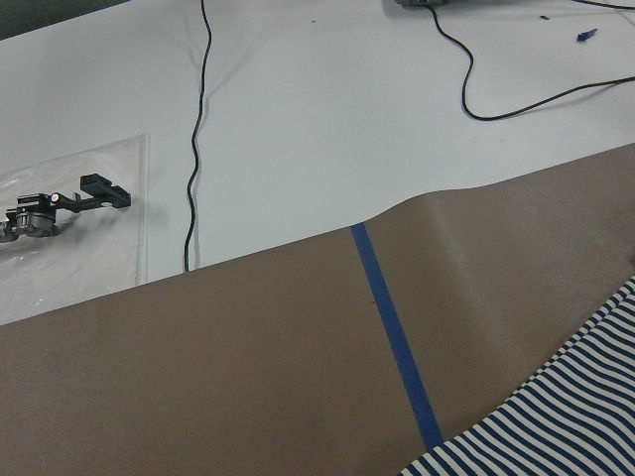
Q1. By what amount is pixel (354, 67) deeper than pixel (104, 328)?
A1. About 0.286 metres

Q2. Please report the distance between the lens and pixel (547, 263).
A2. About 0.289 metres

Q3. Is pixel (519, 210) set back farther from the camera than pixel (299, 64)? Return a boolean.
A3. False

